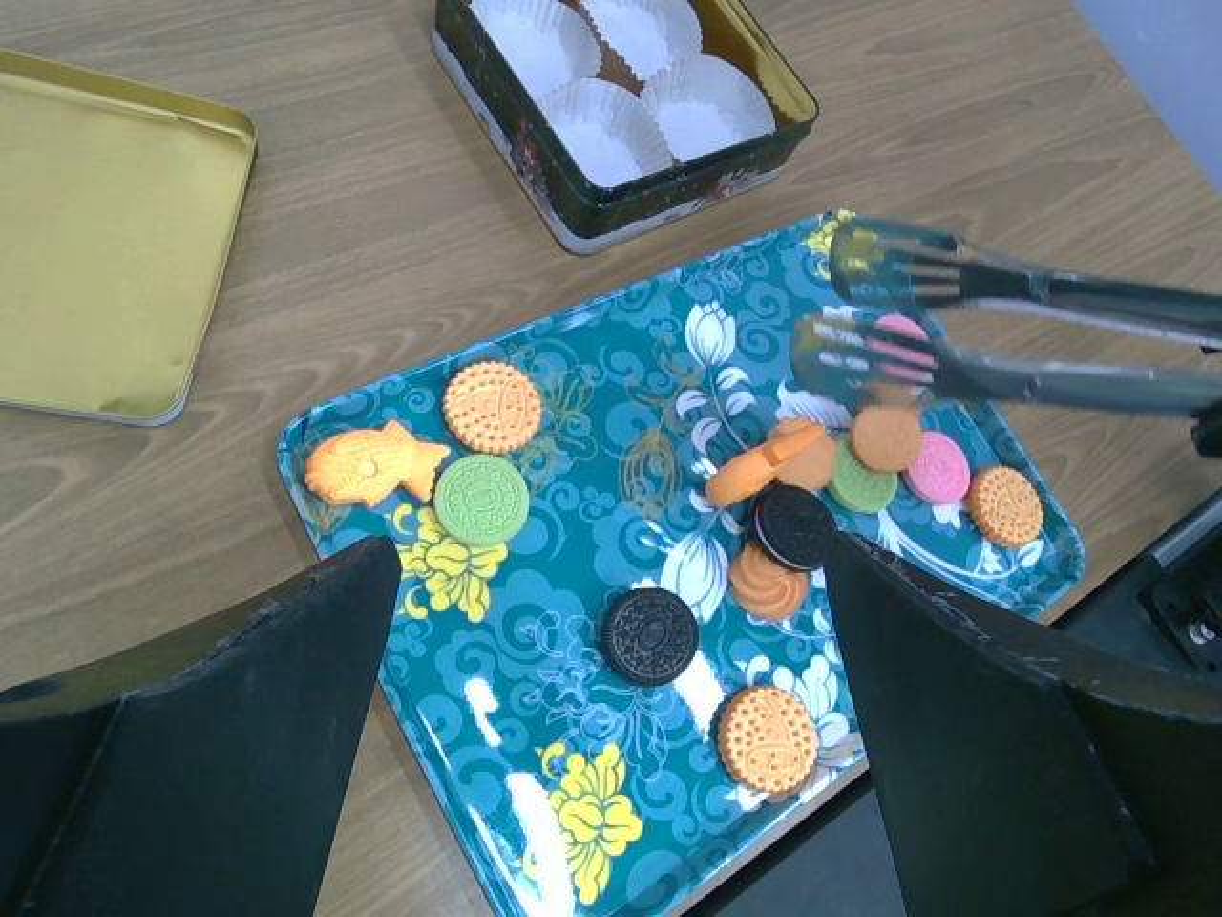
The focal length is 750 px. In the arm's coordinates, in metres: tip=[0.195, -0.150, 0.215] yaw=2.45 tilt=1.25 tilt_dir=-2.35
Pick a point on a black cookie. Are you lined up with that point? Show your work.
Black cookie: pixel (650, 627)
Where the gripper would land if lowered vertically: (496, 657)
Offset right in the picture ~ 0.068 m
Offset up in the picture ~ 0.013 m
Picture right, in the arm's axes = (cos(yaw), sin(yaw)) = (cos(2.45), sin(2.45)) = (-0.770, 0.638)
Picture up, in the arm's axes = (-sin(yaw), cos(yaw)) = (-0.638, -0.770)
Move = offset right * picture right + offset up * picture up = 0.068 * (-0.770, 0.638) + 0.013 * (-0.638, -0.770) = (-0.061, 0.033) m
New position = tip + move = (0.195, -0.150) + (-0.061, 0.033) = (0.134, -0.117) m
Length of the move = sqrt((-0.061)**2 + 0.033**2) = 0.069 m
Lined up (within 0.02 m)? 0.069 >= 0.02, so no
